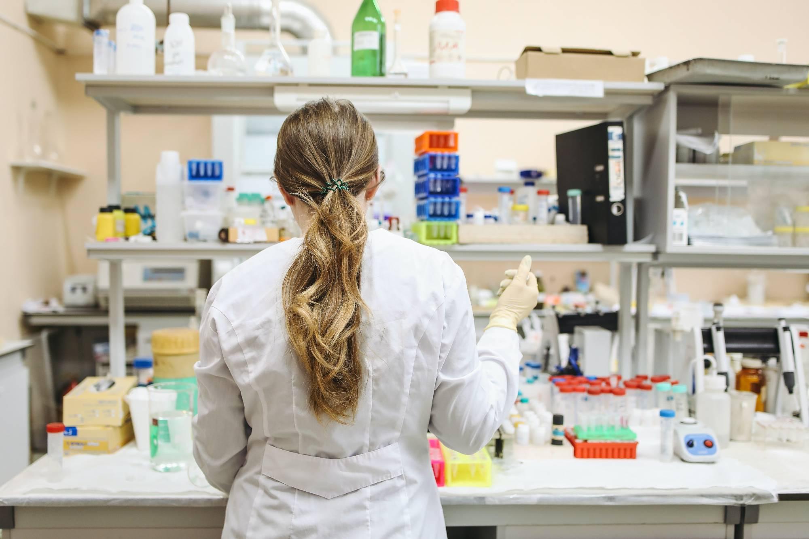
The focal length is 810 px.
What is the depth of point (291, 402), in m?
1.281
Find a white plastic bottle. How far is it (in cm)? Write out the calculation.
Pixel: (169, 198)
Opposite edges: (169, 151), (169, 243)
Size in pixels = 243 − 151 = 92 px
Actual size ≈ 21.4 cm
Depth = focal length × actual size / size in pixels = 810 × 21.4 / 92 = 188.4 cm
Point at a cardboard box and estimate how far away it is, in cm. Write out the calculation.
Pixel: (579, 65)
Opposite edges: (516, 63), (644, 66)
Size in pixels = √((644 − 516)² + (66 − 63)²) = 128 px
Actual size ≈ 29.9 cm
Depth = focal length × actual size / size in pixels = 810 × 29.9 / 128 = 189.2 cm
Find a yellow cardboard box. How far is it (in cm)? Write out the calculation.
Pixel: (98, 401)
Opposite edges: (62, 413), (136, 384)
Size in pixels = √((136 − 62)² + (413 − 384)²) = 79 px
Actual size ≈ 17.6 cm
Depth = focal length × actual size / size in pixels = 810 × 17.6 / 79 = 180.5 cm
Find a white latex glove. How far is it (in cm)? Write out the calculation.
Pixel: (515, 298)
Opposite edges: (500, 327), (530, 256)
Size in pixels = √((530 − 500)² + (327 − 256)²) = 77 px
Actual size ≈ 14.5 cm
Depth = focal length × actual size / size in pixels = 810 × 14.5 / 77 = 152.5 cm
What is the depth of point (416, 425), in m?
1.340
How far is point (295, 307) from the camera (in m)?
1.229
